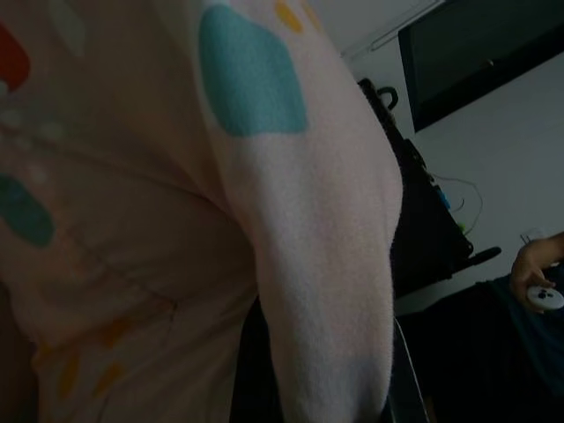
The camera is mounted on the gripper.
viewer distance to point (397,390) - 0.06 meters
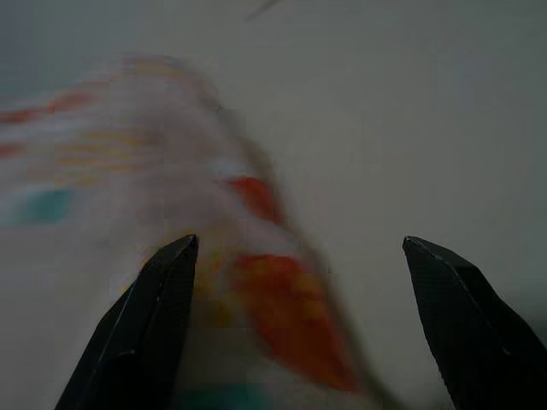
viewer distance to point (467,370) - 0.08 meters
